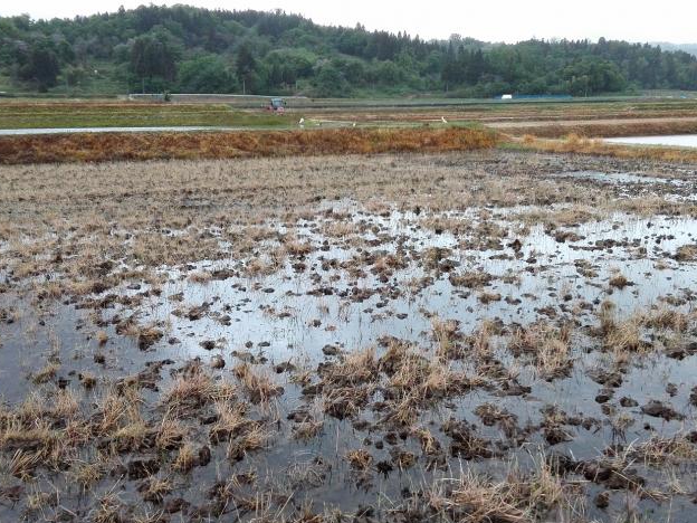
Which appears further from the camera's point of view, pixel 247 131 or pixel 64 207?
pixel 247 131

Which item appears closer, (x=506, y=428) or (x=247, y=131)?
(x=506, y=428)

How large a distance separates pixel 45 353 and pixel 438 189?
16.0 metres

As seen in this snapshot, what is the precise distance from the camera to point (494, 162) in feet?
98.5

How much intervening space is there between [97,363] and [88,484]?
2591 millimetres

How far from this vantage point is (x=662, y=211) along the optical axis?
16.7 m

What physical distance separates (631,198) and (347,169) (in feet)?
43.0

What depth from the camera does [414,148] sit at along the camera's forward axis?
120ft

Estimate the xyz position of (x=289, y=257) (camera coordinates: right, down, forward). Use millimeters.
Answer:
(-1256, -84, 12303)

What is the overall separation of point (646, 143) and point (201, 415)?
1553 inches

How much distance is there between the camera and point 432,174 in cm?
2531

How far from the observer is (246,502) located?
4771 millimetres

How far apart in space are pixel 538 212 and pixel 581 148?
67.0 feet

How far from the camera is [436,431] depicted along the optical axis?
5847mm

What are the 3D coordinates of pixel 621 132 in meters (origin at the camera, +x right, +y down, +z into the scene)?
(22.57, -10.66, 47.68)

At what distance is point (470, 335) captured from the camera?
26.3ft

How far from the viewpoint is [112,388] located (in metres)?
6.56

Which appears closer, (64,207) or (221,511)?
(221,511)

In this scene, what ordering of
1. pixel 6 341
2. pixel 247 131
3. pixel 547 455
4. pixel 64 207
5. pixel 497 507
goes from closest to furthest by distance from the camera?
1. pixel 497 507
2. pixel 547 455
3. pixel 6 341
4. pixel 64 207
5. pixel 247 131

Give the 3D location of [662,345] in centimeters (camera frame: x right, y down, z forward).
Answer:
(416, 112, 764)

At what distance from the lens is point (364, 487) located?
5.00 m

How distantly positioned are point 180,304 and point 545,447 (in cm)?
617

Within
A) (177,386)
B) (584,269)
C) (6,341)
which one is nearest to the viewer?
(177,386)
